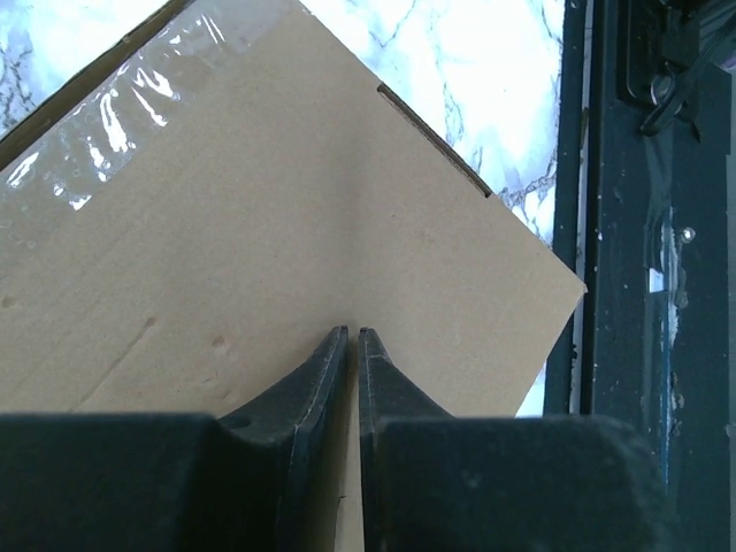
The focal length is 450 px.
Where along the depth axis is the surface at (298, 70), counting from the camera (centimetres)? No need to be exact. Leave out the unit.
15

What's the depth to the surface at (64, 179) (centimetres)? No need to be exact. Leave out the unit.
13

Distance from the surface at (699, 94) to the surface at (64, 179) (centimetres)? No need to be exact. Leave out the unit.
40

